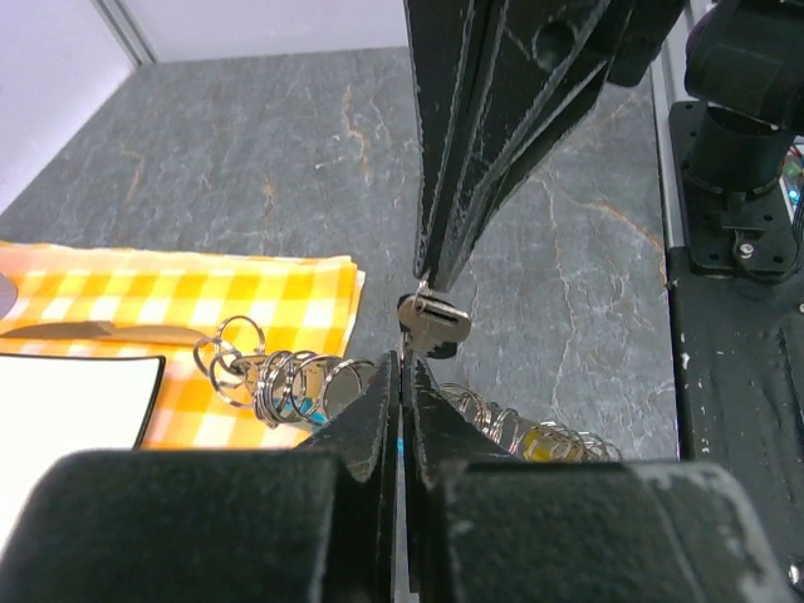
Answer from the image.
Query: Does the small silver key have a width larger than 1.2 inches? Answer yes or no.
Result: no
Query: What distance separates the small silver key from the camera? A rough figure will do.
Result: 6 inches
